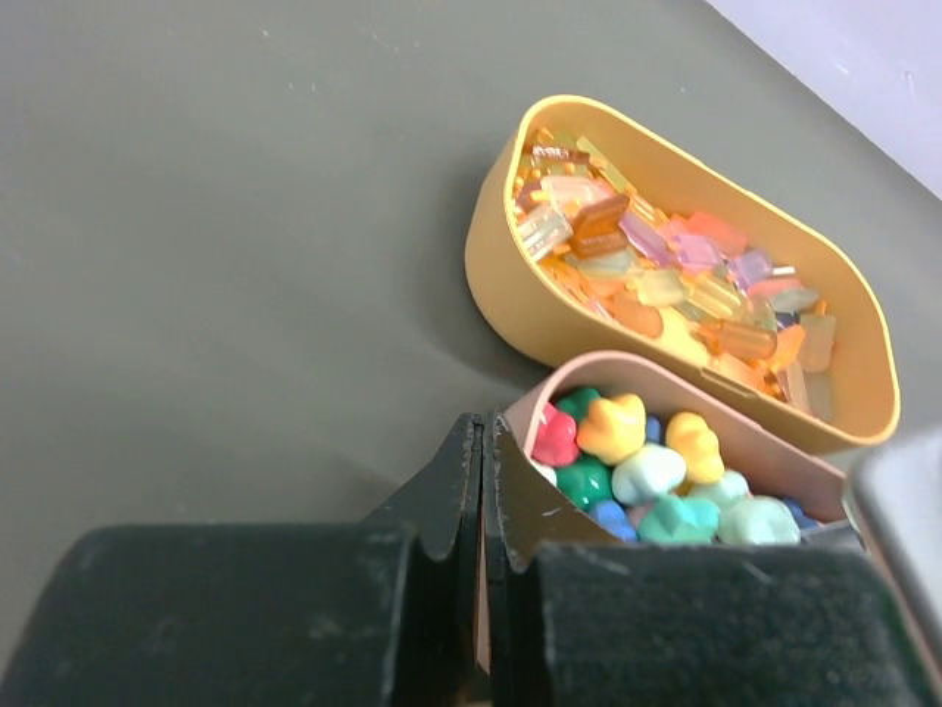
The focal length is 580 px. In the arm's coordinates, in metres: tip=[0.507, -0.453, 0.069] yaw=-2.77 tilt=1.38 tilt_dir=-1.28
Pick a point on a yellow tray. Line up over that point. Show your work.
Yellow tray: pixel (548, 327)
Where the gripper would land: (431, 471)
Error right in the image ≈ 0.027 m
Error up in the image ≈ 0.043 m
Image right, in the arm's axes = (cos(yaw), sin(yaw)) = (cos(-2.77), sin(-2.77)) = (-0.932, -0.363)
Image up, in the arm's axes = (-sin(yaw), cos(yaw)) = (0.363, -0.932)
Move = error right × image right + error up × image up = 0.027 × (-0.932, -0.363) + 0.043 × (0.363, -0.932) = (-0.010, -0.050) m
Target = tip + move = (0.507, -0.453) + (-0.010, -0.050) = (0.497, -0.503) m
Length of the move = √((-0.010)² + (-0.050)²) = 0.051 m
Already lined up (within 0.02 m)? 0.051 ≥ 0.02, so no
